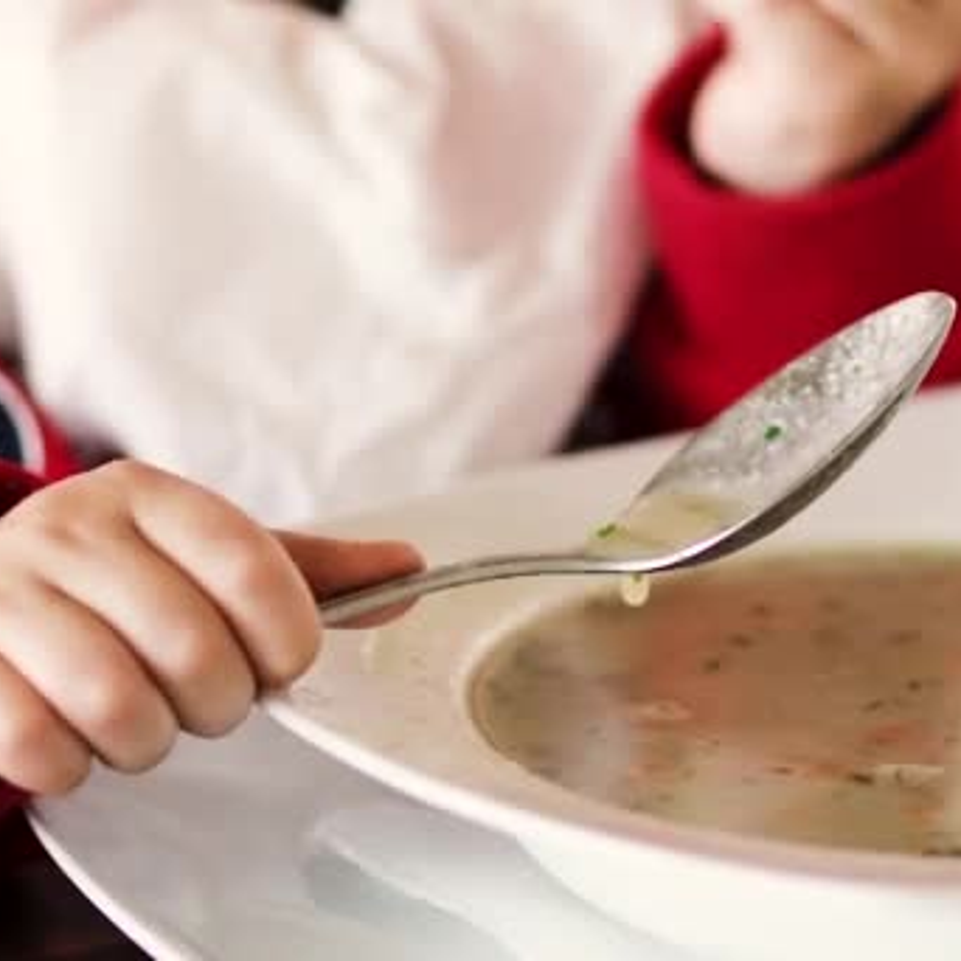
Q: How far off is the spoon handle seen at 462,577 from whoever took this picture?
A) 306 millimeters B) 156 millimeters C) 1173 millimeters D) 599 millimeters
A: D)
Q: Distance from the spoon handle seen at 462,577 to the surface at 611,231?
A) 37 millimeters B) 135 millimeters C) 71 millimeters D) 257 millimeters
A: D)
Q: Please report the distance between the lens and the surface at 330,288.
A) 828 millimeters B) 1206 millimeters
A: A)
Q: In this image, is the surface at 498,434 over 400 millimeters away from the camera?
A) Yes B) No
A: A)
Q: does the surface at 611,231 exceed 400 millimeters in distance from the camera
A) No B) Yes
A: B)
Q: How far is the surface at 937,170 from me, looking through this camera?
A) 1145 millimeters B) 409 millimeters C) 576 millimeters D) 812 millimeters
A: D)
